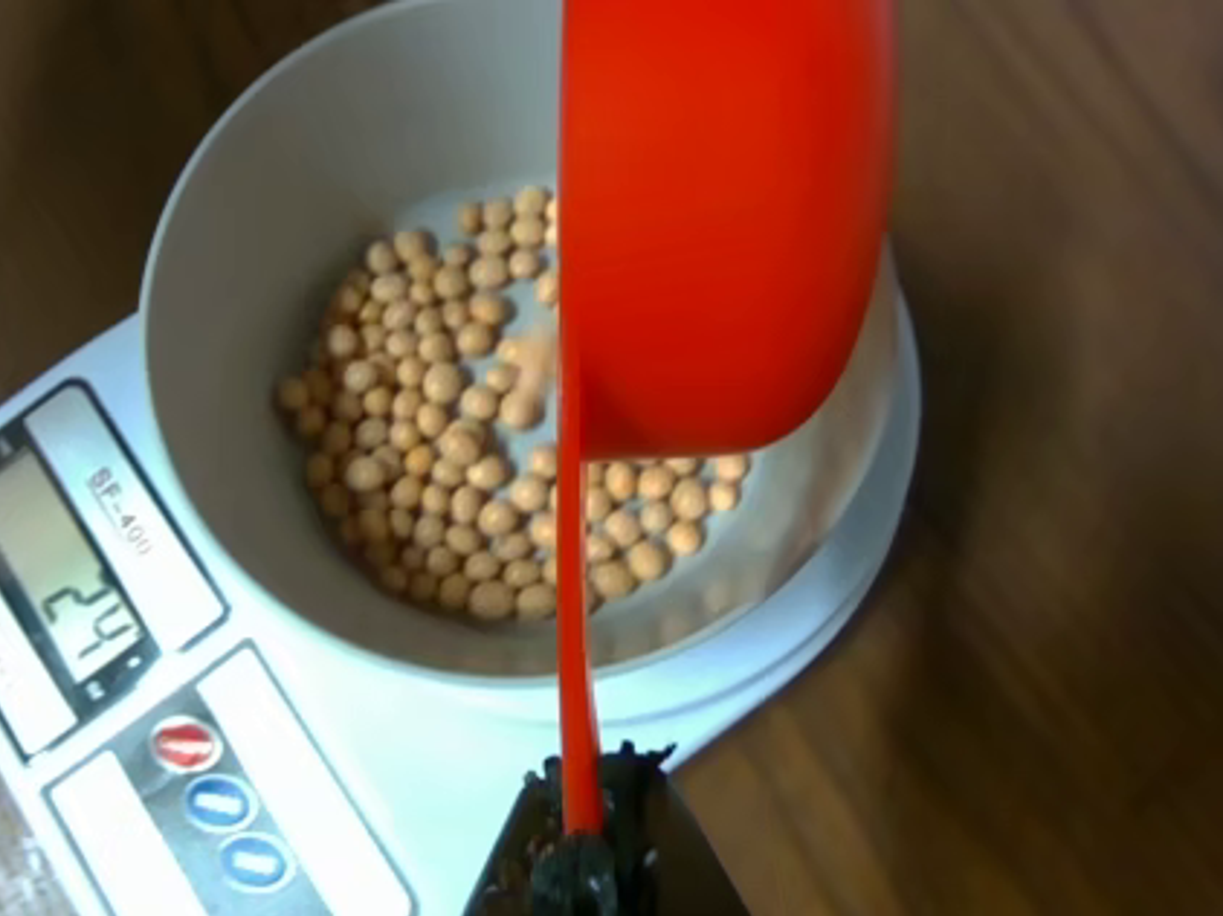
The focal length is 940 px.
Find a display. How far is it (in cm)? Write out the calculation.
Location: (47, 555)
Edge pixels: (19, 586), (88, 543)
Span in pixels = sqrt((88 - 19)^2 + (586 - 543)^2) = 81 px
Actual span ≈ 1.8 cm
Depth = focal length * actual span / span in pixels = 940 * 1.8 / 81 = 20.9 cm
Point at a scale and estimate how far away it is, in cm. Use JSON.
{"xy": [262, 781], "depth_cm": 19.4}
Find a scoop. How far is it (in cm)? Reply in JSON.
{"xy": [725, 91], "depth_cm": 9.5}
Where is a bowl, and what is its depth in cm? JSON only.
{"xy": [395, 120], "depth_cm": 17.5}
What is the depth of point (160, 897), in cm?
19.2
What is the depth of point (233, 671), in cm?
19.8
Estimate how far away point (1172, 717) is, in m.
0.216
